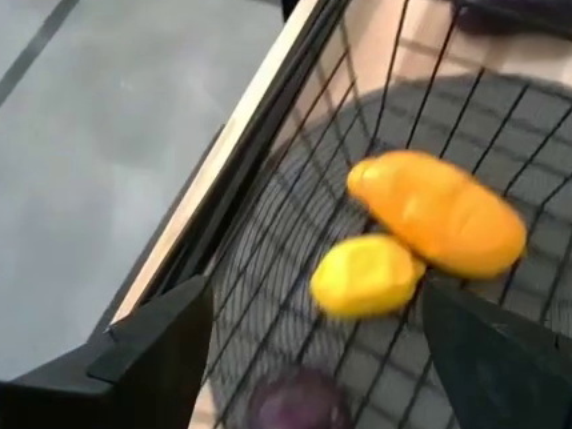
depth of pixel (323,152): 33.6 centimeters
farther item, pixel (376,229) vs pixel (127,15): pixel (127,15)
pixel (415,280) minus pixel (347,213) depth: -5.5 centimeters
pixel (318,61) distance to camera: 36.6 centimeters
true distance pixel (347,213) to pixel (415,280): 7.6 centimeters
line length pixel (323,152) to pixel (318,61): 8.6 centimeters
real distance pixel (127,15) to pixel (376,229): 161.7 centimeters
